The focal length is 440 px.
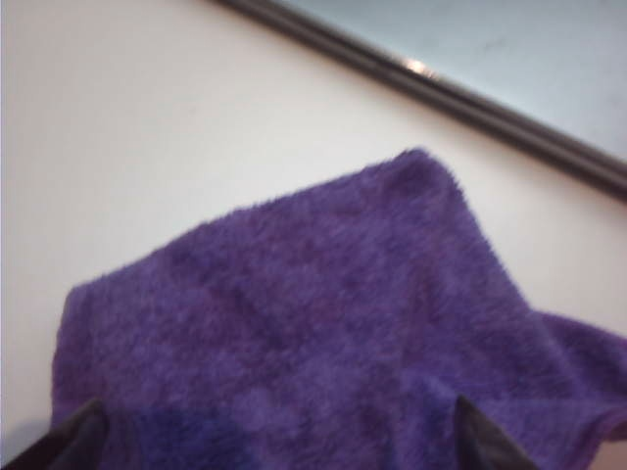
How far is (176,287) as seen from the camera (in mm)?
141

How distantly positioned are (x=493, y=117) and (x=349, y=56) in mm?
84

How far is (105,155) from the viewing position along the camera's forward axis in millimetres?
208

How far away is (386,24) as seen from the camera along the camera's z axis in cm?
23.7

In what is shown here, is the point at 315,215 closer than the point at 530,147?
Yes

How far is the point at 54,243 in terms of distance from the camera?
0.184m

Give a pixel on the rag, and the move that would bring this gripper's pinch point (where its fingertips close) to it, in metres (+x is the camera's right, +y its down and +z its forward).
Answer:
(295,313), offset (0.001, -0.014, 0.040)

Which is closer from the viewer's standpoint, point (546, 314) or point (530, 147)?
point (546, 314)

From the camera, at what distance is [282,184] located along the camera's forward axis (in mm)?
205

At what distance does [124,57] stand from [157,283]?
157mm

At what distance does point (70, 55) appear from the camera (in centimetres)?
23.9

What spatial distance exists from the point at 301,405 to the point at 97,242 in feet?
0.385

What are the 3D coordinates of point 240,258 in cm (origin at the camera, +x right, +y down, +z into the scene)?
(-2.7, 0.7, 14.5)

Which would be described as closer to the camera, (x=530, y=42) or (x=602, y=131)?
(x=602, y=131)

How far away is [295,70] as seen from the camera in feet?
0.797

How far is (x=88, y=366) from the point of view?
13.5 cm

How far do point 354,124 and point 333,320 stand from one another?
124mm

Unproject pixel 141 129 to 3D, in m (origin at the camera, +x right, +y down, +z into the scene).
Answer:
(-0.087, -0.052, 0.216)
